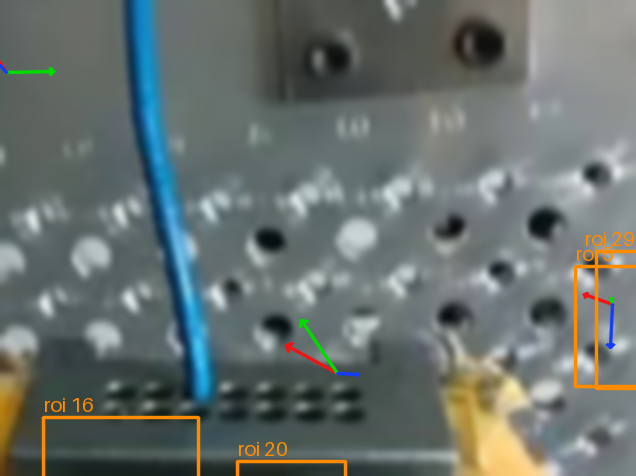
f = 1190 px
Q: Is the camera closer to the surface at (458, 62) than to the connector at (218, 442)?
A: No
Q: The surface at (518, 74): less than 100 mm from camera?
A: No
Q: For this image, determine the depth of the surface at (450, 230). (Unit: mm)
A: 269
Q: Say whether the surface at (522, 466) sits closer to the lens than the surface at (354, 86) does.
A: Yes
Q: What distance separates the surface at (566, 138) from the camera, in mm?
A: 259
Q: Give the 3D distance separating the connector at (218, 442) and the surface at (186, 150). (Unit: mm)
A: 147
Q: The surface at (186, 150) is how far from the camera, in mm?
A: 262
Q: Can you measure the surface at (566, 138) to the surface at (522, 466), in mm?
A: 136
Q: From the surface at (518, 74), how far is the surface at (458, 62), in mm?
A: 13
